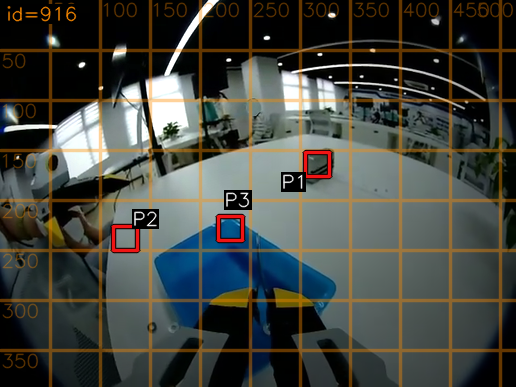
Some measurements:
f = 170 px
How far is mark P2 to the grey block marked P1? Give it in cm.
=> about 49.0 centimeters
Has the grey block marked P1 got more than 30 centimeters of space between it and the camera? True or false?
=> true
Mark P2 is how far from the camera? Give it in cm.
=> about 29.5 centimeters
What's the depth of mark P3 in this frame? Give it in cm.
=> about 22.5 centimeters
